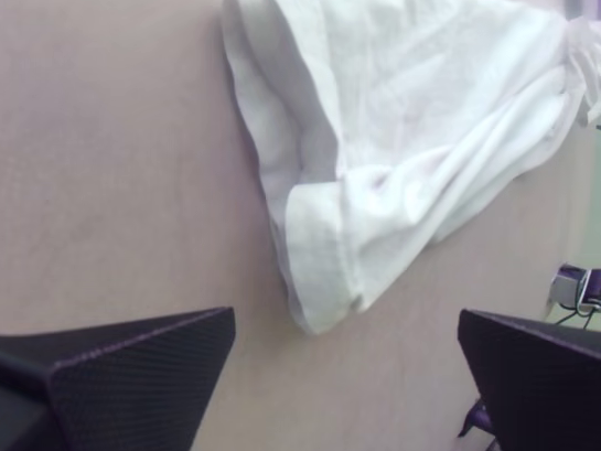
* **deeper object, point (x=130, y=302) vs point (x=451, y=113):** point (x=451, y=113)
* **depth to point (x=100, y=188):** 118 millimeters
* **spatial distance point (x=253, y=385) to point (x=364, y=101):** 150 millimeters
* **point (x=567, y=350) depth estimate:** 52 millimeters
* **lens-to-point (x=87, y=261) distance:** 120 millimeters
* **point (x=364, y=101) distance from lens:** 170 millimeters
